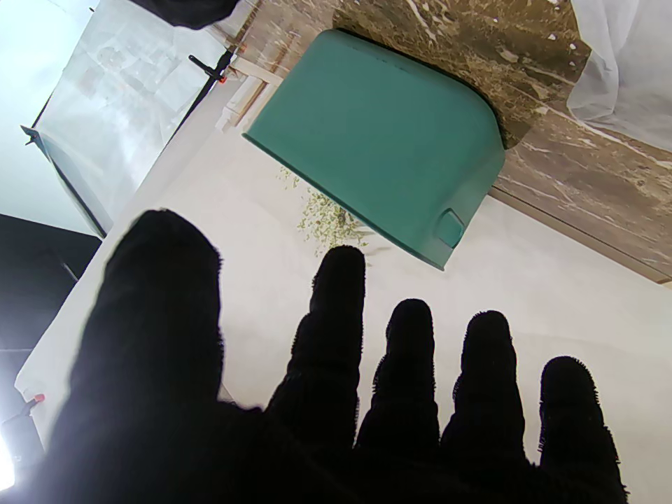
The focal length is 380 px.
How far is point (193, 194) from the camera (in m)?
1.03
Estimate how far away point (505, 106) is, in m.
0.33
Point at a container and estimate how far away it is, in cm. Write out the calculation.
Location: (376, 141)
Edges: (340, 205), (437, 70)
Span in the image = √((437 − 340)² + (205 − 70)²) = 166 px
Physical span ≈ 14.4 cm
Distance from the camera = focal length × physical span / span in the image = 380 × 14.4 / 166 = 33.0 cm
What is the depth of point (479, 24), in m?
0.25
